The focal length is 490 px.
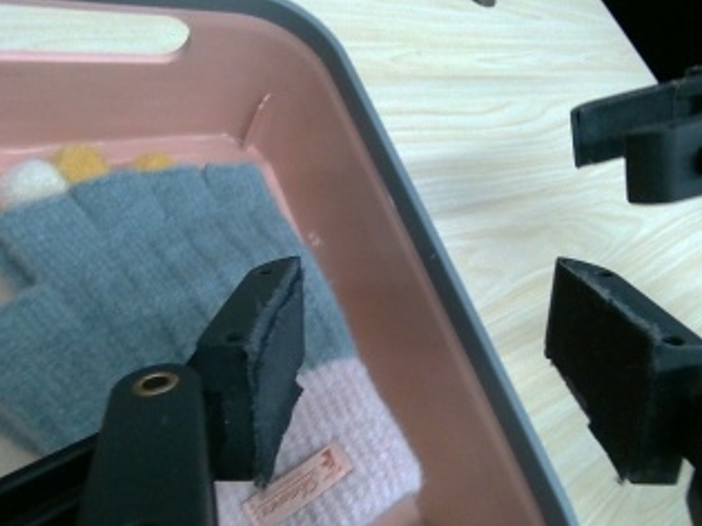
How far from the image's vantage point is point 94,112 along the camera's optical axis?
226 mm

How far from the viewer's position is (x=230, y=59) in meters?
0.23

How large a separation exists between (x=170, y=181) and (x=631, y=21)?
2.301 ft

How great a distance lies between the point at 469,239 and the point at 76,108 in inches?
9.07

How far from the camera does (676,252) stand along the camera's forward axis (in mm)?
424

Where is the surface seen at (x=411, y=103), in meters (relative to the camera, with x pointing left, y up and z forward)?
(-0.045, 0.119, 0.358)

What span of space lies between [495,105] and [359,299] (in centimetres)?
25.6

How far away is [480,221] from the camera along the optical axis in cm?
33.4

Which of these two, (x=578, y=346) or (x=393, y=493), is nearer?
(x=578, y=346)

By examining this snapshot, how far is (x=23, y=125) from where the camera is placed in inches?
8.59

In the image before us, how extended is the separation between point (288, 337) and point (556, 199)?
34.7 centimetres

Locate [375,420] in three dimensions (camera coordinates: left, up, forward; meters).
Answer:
(-0.008, -0.052, 0.160)

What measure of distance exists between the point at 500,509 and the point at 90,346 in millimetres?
154

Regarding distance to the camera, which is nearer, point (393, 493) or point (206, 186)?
point (393, 493)

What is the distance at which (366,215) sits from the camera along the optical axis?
0.22 m

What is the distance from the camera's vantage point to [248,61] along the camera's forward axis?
0.759ft

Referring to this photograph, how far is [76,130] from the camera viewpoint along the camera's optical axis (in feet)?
0.76

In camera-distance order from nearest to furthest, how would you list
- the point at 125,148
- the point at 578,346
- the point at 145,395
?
1. the point at 145,395
2. the point at 578,346
3. the point at 125,148

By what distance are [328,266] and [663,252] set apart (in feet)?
1.10

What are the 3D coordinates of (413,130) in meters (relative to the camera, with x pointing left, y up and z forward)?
(-0.045, 0.096, 0.347)

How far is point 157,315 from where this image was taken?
156 millimetres

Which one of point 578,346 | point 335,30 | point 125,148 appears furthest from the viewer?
point 335,30

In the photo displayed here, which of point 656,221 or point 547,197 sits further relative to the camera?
point 656,221
